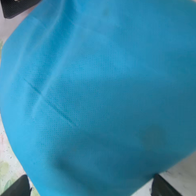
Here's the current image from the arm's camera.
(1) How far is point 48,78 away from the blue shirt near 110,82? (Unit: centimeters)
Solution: Approx. 5.6 centimetres.
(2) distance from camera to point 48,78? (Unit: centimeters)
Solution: Approx. 12.2 centimetres.
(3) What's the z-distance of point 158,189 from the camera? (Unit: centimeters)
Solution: Approx. 8.0 centimetres.
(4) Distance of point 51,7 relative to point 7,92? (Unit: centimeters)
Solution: Approx. 9.5 centimetres.
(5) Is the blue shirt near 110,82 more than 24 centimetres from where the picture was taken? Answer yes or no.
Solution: No.
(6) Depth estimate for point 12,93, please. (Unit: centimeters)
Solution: Approx. 13.3 centimetres.
